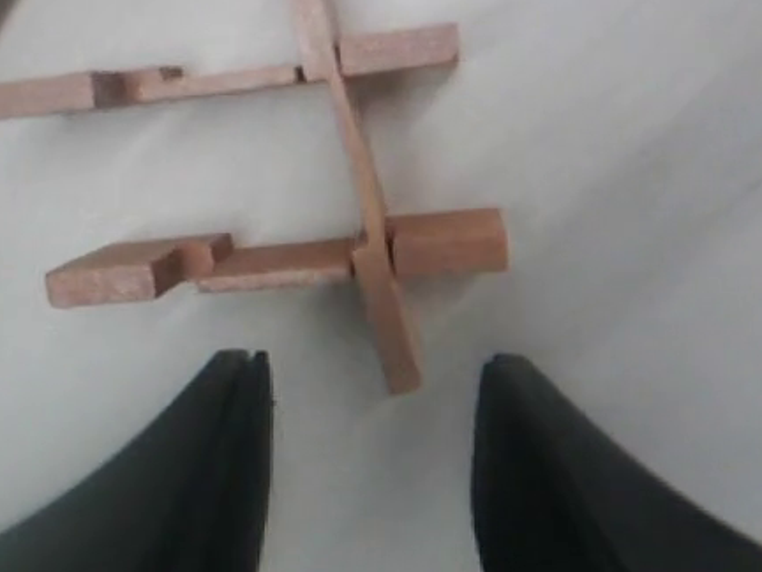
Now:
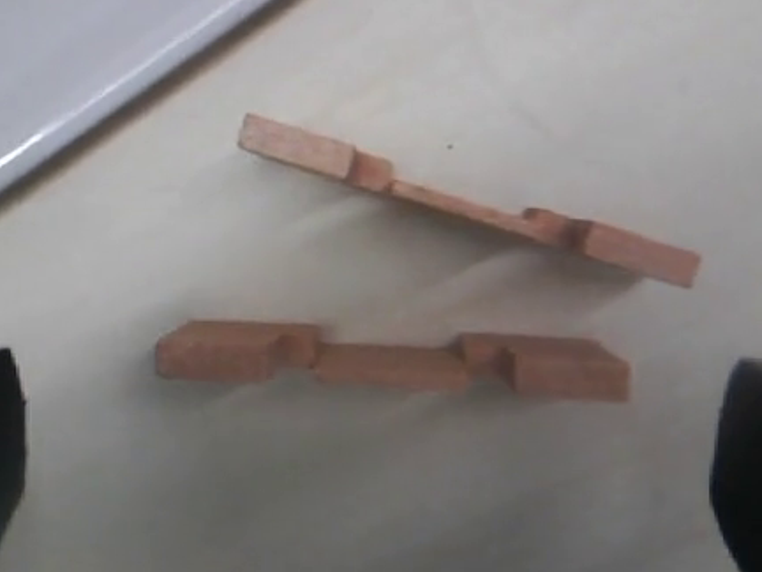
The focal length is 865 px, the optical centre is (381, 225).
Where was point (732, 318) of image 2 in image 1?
[660, 3]
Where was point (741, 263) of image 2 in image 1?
out of view
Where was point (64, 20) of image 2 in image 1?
out of view
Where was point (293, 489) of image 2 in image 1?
[286, 318]
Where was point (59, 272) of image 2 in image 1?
[0, 190]
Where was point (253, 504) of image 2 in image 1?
[254, 343]
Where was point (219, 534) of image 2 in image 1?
hidden
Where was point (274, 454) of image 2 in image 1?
[256, 292]
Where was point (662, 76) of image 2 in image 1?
out of view
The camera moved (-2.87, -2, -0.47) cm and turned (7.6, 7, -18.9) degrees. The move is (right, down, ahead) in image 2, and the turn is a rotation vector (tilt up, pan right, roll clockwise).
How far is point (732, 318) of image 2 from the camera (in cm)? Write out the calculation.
In image 1: (660, 3)
Lens distortion: small
With the camera's turn undone = (660, 3) rotated by (-7.6, -7, 18.9) degrees = (580, 205)
Parallax in x = 580 - 732 = -152 px
Pixels from centre = 580 - 381 = 199 px
Depth = (focal length * move right - pixels from centre * move ahead) / parallax = (865 * (-2.87) - 199 * (-0.47)) / (-152) = (-2482.55 - (-93.53)) / (-152) = -2389.02 / (-152) = 15.7 cm
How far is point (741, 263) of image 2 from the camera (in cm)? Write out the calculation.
In image 1: out of view, so can't triangulate
Estimated depth: about 15.7 cm
